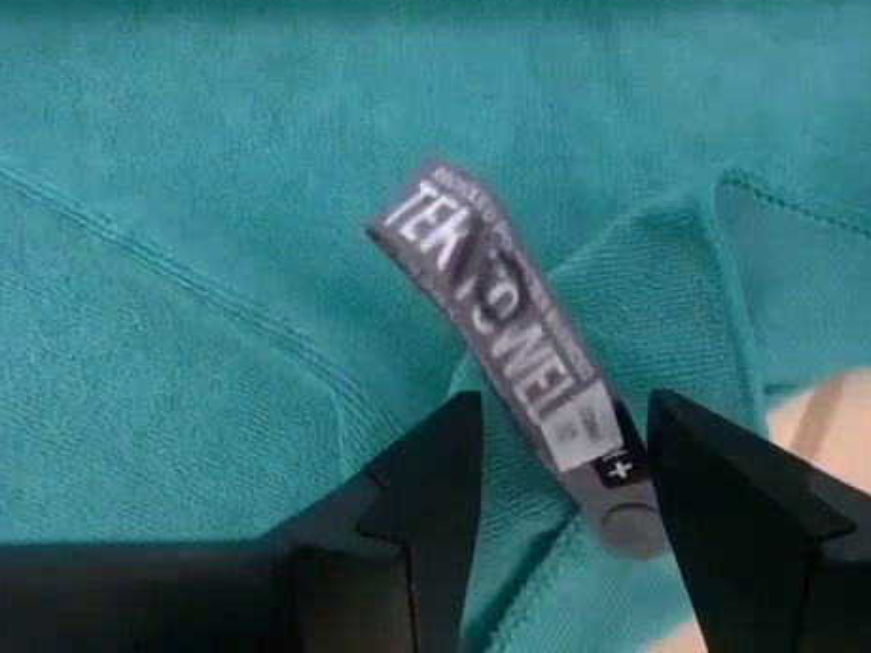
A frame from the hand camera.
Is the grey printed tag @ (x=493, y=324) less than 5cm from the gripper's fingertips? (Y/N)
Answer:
Y
